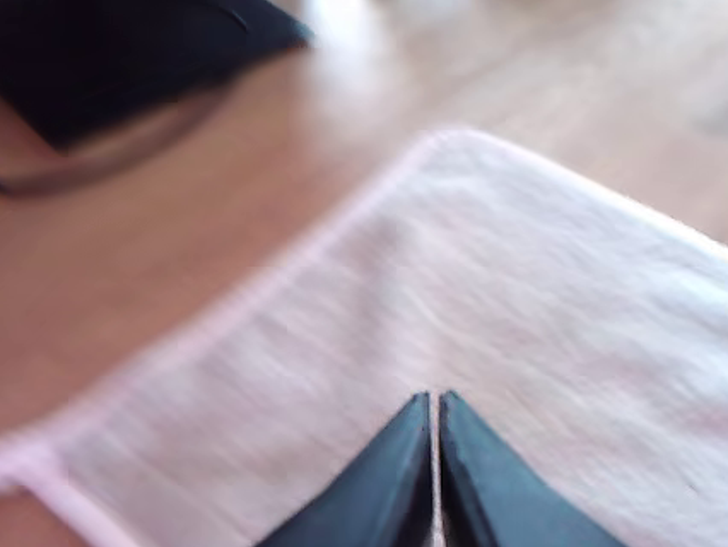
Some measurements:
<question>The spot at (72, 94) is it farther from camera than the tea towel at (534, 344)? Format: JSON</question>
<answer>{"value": true}</answer>
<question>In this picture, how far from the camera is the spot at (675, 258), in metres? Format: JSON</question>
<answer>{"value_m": 0.374}</answer>
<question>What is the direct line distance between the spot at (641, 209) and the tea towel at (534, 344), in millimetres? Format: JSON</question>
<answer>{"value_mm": 112}</answer>
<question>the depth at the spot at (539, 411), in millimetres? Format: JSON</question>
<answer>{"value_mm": 318}</answer>
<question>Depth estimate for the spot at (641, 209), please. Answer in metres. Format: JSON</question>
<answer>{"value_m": 0.398}</answer>
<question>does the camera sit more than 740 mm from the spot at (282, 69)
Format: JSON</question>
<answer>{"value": false}</answer>
